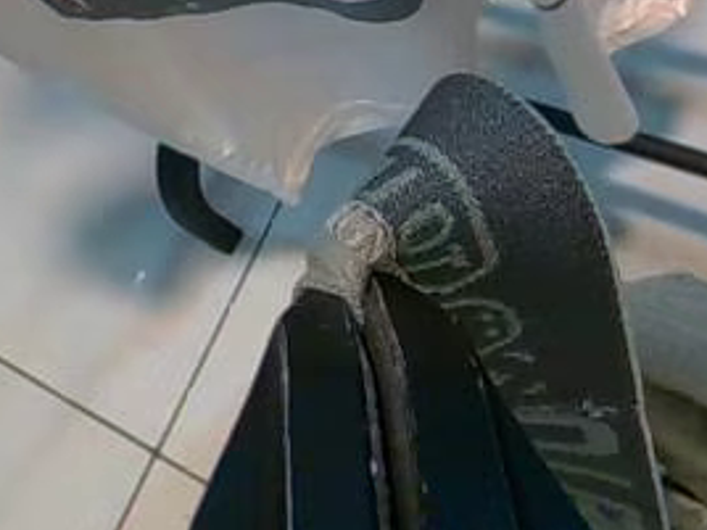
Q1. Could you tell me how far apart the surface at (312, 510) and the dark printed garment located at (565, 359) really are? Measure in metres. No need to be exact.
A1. 0.05 metres or so.

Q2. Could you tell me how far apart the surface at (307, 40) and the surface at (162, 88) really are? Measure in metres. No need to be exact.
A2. 0.09 metres or so.

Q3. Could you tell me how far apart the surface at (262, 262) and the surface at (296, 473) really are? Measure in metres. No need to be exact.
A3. 0.79 metres or so.

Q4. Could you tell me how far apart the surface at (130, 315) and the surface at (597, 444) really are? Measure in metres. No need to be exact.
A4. 0.80 metres or so.

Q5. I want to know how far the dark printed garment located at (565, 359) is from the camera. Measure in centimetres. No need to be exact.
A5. About 12 centimetres from the camera.

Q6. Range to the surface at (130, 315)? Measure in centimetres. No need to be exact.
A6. Around 90 centimetres.

